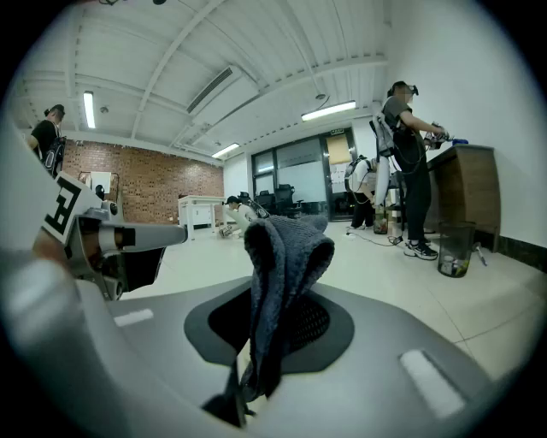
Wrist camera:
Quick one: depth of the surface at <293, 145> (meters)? I'd say 3.813 meters.
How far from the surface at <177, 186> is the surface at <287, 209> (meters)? The distance is about 3.432 meters.
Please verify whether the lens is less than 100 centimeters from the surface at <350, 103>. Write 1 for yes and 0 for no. 0
